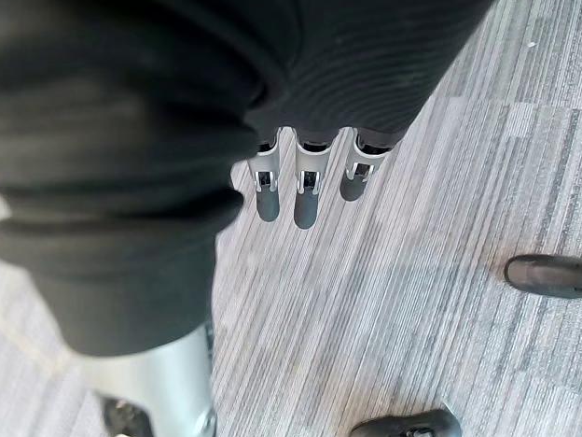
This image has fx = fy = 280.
> The spot at pixel (558, 171) or the spot at pixel (28, 318): which one is farther away from the camera?
The spot at pixel (28, 318).
> distance from camera to the spot at pixel (498, 247)?
0.487 metres.
> What's the range from the camera to the spot at pixel (374, 275)?
0.545 metres.
> I want to know how far the spot at pixel (376, 326) is from the spot at pixel (374, 275).
0.093 metres.
> Distance, the spot at pixel (558, 171) to the spot at pixel (28, 318)?
1.439 metres.
> What distance separates the spot at pixel (376, 326) from the camera?
0.526 metres.
